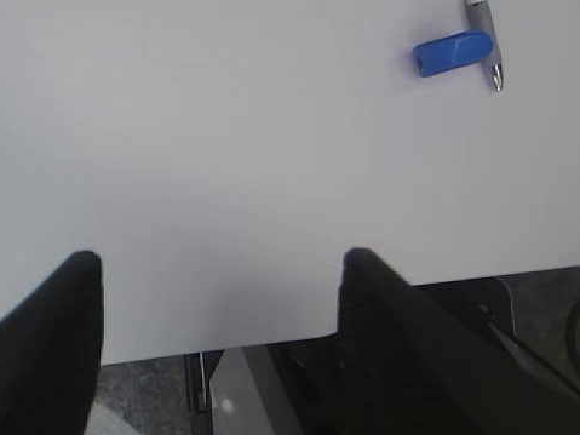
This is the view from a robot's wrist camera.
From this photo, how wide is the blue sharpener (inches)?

0.7in.

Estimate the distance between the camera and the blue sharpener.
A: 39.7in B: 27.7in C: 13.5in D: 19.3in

C: 13.5in

